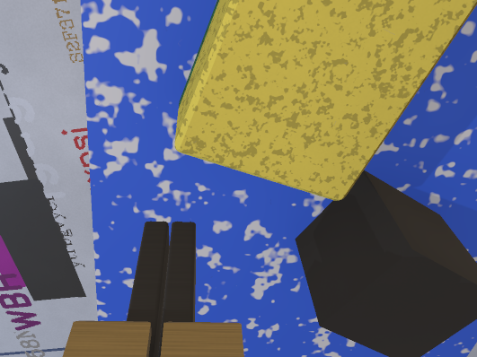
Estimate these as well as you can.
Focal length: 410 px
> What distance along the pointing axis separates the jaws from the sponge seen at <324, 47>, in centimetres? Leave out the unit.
2.2
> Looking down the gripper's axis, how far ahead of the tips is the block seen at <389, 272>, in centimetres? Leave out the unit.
0.9
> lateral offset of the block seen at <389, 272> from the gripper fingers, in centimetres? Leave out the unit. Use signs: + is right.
+8.0
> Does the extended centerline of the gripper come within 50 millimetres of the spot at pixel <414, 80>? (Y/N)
N
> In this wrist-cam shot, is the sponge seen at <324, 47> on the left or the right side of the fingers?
right
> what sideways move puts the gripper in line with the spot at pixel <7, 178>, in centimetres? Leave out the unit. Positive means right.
-8.2
